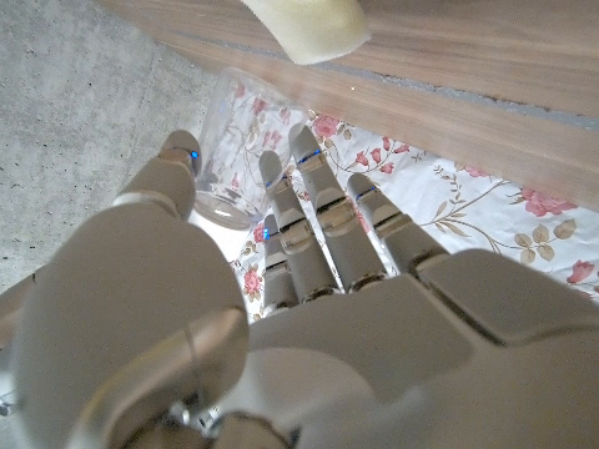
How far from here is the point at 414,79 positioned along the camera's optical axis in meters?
0.244

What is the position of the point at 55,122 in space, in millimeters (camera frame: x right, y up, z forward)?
(-558, 214, 574)

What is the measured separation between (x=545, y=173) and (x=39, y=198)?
3.084ft

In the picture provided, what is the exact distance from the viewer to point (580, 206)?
0.395 metres

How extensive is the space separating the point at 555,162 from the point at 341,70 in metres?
0.213

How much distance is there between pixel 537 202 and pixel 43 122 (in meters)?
0.923

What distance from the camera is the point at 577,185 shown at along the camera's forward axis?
320 millimetres

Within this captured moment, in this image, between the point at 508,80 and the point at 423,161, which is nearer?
the point at 508,80

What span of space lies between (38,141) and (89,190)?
0.152 meters

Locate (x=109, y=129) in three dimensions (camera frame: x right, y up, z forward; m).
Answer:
(-0.490, 0.226, 0.662)

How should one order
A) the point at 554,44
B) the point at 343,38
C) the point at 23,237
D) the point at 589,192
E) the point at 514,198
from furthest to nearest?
1. the point at 23,237
2. the point at 514,198
3. the point at 589,192
4. the point at 343,38
5. the point at 554,44

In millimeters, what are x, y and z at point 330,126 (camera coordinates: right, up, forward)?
(60, 190, 604)

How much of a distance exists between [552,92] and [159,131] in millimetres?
818

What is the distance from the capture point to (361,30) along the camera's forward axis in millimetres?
168

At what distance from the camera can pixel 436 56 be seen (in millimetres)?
196

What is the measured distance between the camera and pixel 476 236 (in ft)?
1.520

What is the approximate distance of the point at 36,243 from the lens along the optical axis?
2.105 feet

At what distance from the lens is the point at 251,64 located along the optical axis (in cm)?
44.7

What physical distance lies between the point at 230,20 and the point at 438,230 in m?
0.416

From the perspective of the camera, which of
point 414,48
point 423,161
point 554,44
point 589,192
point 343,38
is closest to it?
point 554,44

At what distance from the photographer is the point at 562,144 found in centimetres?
24.2

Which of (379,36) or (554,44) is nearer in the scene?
(554,44)

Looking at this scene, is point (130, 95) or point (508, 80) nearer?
point (508, 80)
